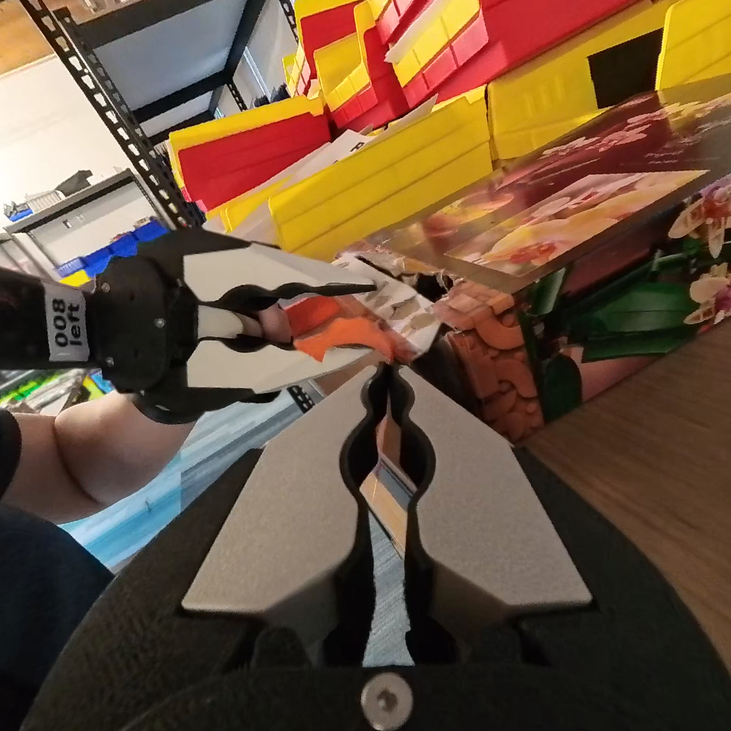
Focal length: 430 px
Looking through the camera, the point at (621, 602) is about 5.9 cm away.
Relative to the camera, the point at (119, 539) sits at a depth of 255.7 cm.
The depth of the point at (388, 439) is 20.2 cm.
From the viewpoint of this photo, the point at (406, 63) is 57.9 cm away.
